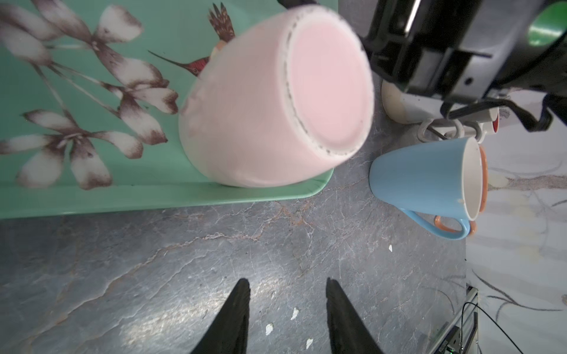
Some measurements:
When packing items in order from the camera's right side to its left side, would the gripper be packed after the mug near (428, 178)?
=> yes
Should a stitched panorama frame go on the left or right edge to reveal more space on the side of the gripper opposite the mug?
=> left
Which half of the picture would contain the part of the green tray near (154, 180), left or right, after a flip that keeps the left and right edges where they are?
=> left
